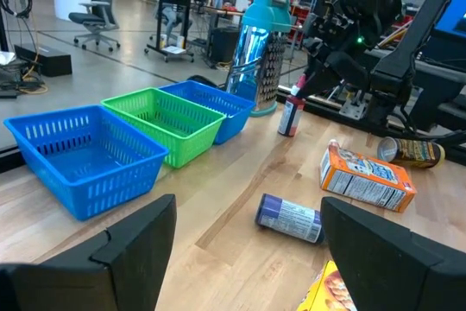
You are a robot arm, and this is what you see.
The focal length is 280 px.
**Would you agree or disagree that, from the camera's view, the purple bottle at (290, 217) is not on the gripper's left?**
Agree

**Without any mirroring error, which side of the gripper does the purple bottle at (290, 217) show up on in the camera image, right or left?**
Right

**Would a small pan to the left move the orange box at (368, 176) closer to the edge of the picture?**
Yes

